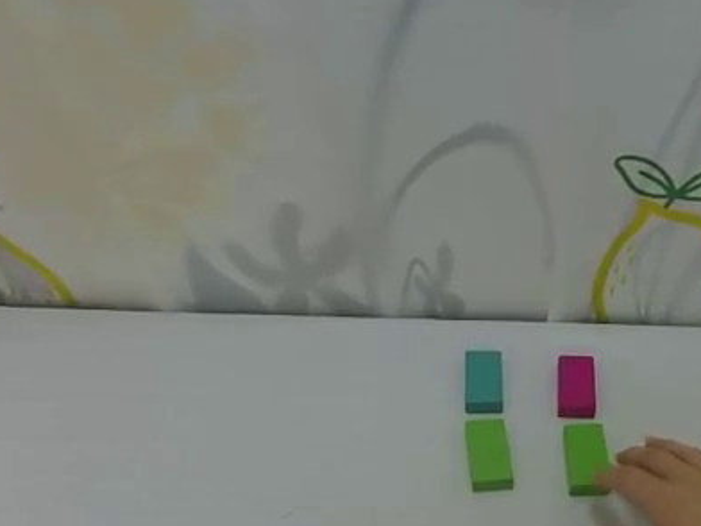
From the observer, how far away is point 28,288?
779mm

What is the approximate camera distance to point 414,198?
0.649 metres

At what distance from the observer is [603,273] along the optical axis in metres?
0.662

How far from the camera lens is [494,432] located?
588 millimetres

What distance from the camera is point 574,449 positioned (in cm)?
56.1

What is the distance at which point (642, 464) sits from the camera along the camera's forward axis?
1.577 feet

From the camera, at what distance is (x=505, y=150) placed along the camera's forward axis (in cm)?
61.3

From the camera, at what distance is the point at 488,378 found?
630 millimetres

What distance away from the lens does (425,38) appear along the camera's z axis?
0.570 metres
